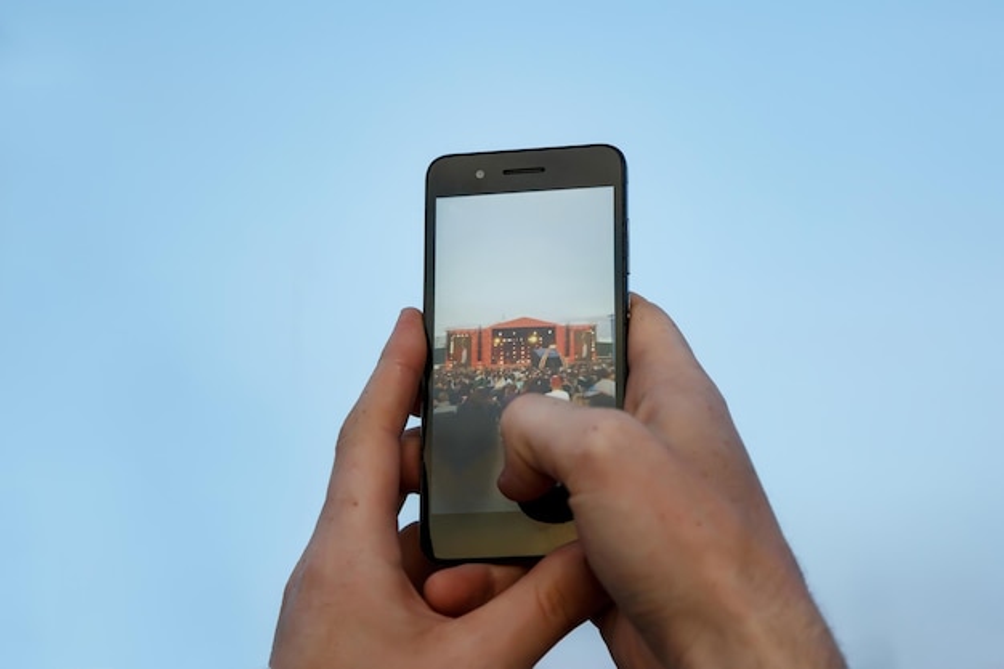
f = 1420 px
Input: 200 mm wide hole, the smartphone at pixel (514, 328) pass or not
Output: yes
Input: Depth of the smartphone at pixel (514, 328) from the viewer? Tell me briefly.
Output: Depth: 498 mm.
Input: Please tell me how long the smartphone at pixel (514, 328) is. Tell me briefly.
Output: close to 146 mm
